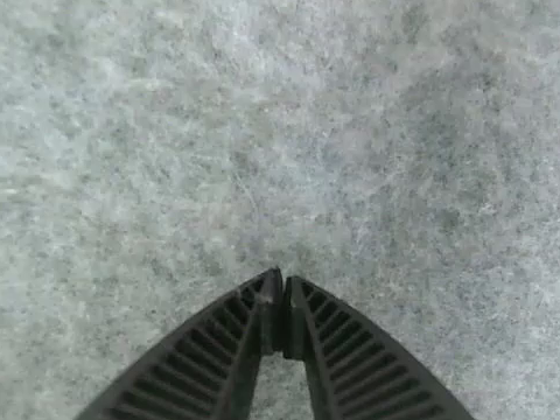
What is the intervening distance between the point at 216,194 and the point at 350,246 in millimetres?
37

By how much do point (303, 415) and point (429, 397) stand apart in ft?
0.173

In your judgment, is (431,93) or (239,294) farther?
(431,93)

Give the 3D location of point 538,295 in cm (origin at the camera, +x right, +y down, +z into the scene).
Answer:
(7.5, 2.5, 14.7)

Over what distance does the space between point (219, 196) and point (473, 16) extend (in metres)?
0.087

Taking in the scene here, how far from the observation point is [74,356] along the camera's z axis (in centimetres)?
12.5

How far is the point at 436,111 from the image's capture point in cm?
14.2

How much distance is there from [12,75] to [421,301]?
0.375ft

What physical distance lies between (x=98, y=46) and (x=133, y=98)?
0.046ft

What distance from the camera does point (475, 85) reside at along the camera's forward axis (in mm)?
144

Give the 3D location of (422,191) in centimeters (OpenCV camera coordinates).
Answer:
(3.9, -0.5, 14.1)

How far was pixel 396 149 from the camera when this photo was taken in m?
0.140

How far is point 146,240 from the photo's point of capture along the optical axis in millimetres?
128

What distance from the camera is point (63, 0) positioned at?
4.95 inches

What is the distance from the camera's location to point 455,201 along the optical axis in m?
0.143

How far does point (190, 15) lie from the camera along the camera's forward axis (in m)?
0.131

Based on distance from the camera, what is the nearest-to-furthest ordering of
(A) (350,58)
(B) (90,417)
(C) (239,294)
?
(B) (90,417) → (C) (239,294) → (A) (350,58)

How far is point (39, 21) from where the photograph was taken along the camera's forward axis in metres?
0.125

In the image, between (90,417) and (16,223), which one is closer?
(90,417)

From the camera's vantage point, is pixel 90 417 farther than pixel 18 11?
No

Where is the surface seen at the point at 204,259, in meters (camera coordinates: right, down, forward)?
(-0.018, 0.012, 0.131)

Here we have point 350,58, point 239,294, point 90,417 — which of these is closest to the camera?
point 90,417

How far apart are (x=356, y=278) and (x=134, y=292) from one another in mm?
55
